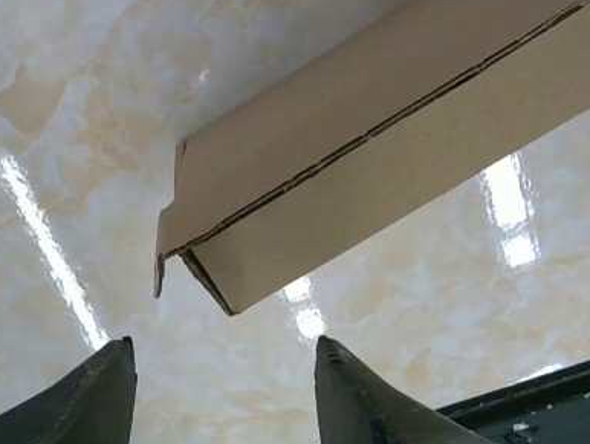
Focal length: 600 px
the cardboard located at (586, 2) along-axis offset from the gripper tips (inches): 3
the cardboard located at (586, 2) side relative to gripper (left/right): right
